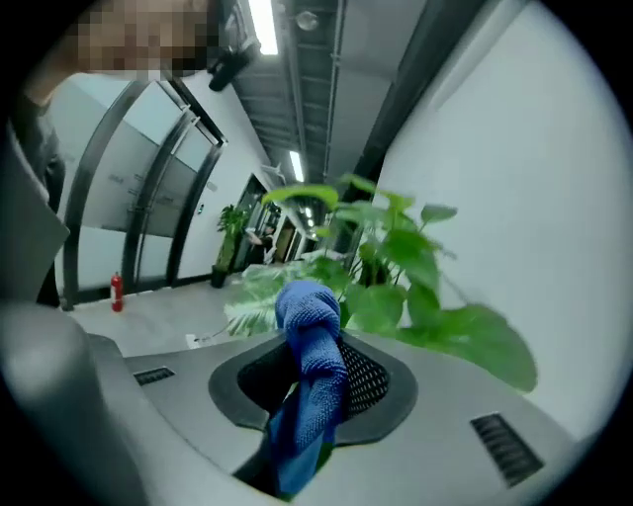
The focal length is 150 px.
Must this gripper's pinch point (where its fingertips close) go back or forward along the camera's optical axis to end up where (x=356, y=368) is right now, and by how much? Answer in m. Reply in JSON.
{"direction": "back", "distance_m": 0.037}

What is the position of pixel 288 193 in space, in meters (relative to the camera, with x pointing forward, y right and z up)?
(0.273, -0.057, 0.115)

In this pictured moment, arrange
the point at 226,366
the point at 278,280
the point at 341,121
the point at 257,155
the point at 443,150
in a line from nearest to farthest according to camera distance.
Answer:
the point at 226,366
the point at 278,280
the point at 443,150
the point at 341,121
the point at 257,155

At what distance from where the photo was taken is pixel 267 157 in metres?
3.54

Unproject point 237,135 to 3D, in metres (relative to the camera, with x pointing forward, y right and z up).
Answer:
(2.264, -1.553, 2.274)

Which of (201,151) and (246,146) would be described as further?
(246,146)

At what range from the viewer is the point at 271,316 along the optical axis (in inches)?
8.68

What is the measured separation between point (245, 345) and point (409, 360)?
0.08m

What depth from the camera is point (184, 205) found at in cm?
187.9

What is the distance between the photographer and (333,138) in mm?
2004

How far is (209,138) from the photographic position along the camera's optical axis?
69.22 inches

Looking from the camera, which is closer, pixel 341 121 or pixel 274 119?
pixel 341 121

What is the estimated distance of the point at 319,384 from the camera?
6.2cm

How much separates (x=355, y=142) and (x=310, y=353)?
2.60 meters

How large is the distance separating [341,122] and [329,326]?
2402 mm

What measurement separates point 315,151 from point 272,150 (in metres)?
1.22

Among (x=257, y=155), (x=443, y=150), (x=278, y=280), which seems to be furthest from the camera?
(x=257, y=155)

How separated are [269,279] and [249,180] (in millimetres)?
3783

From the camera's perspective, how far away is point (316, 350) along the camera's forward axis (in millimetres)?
71

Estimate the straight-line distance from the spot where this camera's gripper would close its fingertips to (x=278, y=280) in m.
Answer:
0.22

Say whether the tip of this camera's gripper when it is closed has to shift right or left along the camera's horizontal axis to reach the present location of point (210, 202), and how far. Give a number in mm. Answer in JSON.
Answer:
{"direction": "left", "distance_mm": 2001}

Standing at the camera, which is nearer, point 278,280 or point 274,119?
point 278,280

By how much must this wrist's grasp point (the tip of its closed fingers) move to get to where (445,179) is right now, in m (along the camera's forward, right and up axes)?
(0.483, 0.662, 0.434)

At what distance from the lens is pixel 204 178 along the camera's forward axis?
1.99 m

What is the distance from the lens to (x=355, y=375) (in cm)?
6.9

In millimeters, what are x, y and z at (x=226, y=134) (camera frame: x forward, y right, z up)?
(2019, -1624, 2112)

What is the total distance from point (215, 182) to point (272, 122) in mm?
1610
